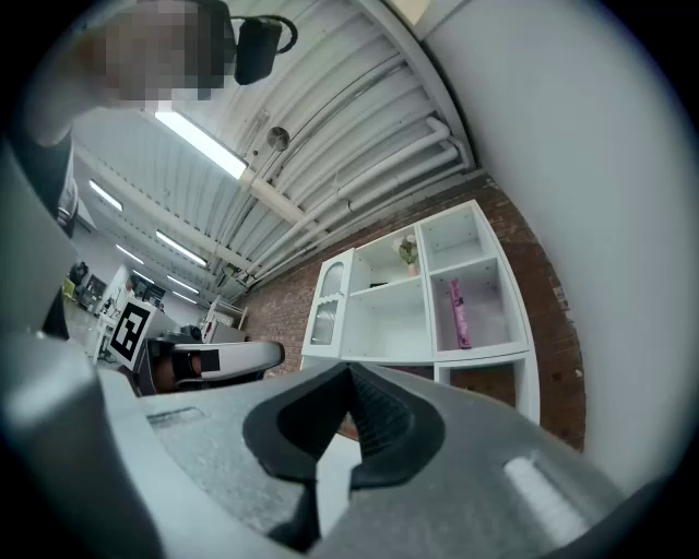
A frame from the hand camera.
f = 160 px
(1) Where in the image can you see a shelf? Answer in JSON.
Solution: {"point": [372, 322]}
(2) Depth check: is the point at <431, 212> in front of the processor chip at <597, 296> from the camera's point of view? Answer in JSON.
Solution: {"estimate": null}
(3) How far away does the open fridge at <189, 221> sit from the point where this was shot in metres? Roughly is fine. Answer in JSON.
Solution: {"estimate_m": null}
